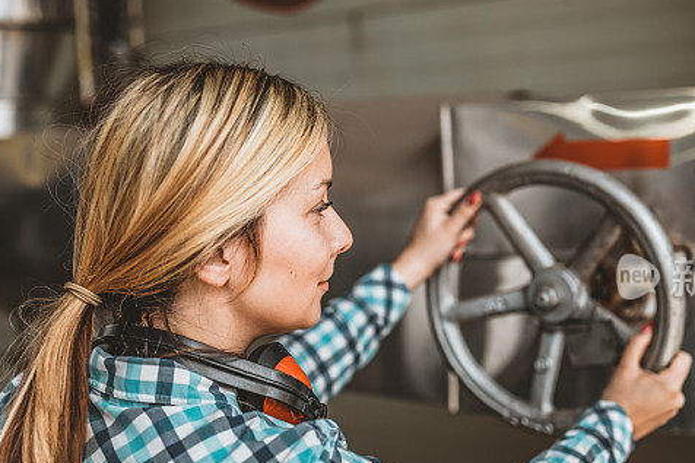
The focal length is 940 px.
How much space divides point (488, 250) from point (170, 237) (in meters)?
0.72

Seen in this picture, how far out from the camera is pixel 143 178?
86 cm

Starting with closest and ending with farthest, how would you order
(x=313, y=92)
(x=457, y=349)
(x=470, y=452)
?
1. (x=313, y=92)
2. (x=457, y=349)
3. (x=470, y=452)

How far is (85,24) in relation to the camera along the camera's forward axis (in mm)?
2267

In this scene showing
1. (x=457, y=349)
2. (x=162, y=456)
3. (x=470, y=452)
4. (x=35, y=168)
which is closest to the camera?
(x=162, y=456)

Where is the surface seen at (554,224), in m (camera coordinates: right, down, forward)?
(0.30, -0.01, 1.38)

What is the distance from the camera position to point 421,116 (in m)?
1.55

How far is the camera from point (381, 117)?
5.26 ft

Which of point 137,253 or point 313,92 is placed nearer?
point 137,253

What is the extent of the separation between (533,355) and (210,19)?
2205 millimetres

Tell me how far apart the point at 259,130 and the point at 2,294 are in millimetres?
1641

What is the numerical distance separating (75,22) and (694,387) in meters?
1.67

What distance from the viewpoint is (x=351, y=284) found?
1.64 metres

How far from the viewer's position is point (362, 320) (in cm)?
137

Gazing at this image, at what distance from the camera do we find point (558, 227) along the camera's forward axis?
138cm

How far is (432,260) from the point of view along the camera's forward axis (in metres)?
1.38

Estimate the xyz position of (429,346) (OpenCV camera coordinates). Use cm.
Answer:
(14, 19, 158)

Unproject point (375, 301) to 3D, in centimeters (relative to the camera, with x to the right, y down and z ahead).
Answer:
(4, 10, 138)

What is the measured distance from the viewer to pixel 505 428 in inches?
101

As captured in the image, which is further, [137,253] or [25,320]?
[25,320]

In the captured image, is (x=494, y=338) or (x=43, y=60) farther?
(x=43, y=60)

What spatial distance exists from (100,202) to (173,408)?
8.5 inches

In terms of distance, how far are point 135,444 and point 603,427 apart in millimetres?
525
